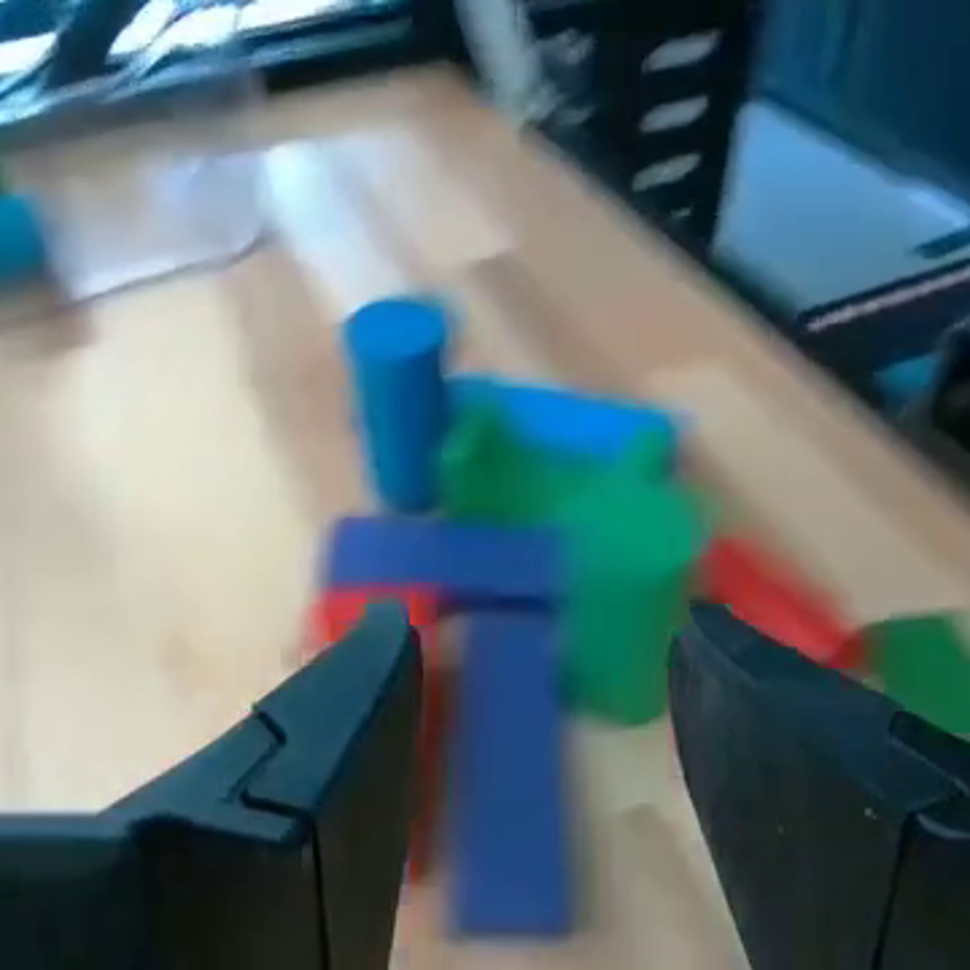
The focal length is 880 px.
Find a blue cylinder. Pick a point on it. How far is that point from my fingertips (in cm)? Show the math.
Where the fingertips would meet: at (542, 646), depth ≈ 11.0 cm
Blue cylinder: at (394, 332), depth ≈ 23.5 cm
Forward = object depth − fingertip depth = 23.5 − 11.0 = 12.5 cm
Right of the fingertips ≈ -2.8 cm
Down from the fingertips ≈ -6.2 cm
Total distance = √(forward² + right² + down²) = √(12.5² + (-2.8)² + (-6.2)²) = 14.2 cm
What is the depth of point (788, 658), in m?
0.086
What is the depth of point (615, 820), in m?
0.199
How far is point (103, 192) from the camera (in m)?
0.411
